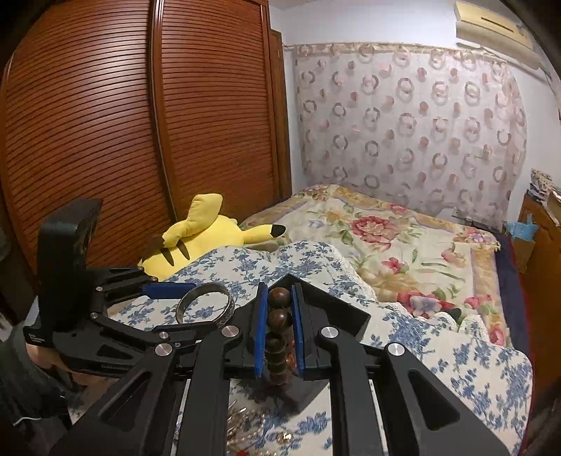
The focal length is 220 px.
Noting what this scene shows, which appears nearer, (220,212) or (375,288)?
(375,288)

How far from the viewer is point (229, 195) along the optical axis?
1.087 metres

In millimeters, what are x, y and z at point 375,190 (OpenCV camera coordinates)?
(932, -443, 1915)

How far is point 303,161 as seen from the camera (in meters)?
2.266

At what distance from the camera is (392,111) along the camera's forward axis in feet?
4.809

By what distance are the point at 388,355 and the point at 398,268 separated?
32.35 inches

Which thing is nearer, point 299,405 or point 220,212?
point 299,405

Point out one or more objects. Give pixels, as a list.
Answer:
- bead bracelet (278, 322)
- bangle (205, 309)

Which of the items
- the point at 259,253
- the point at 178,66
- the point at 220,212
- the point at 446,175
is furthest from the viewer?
the point at 446,175

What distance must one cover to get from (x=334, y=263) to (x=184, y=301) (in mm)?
655

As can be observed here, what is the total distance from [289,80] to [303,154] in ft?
2.783

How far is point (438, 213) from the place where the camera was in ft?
5.239

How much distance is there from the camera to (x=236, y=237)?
2.387ft

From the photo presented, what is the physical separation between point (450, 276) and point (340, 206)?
75.4 cm

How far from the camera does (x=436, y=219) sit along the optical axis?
105.0 centimetres

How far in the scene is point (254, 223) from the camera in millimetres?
1059

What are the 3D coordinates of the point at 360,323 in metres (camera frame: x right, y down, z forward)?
(0.095, 0.102, 0.225)

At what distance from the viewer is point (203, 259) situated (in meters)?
0.441
